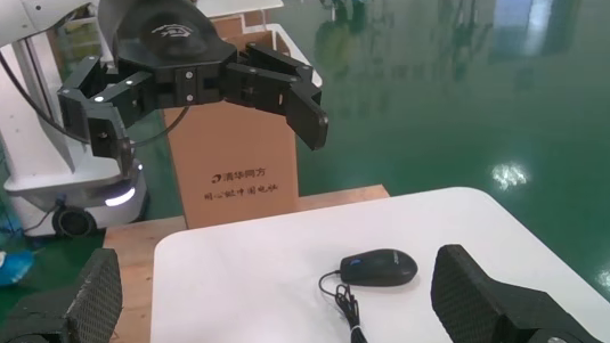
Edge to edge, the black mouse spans fifty millimetres.
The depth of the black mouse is six hundred sixty-seven millimetres.
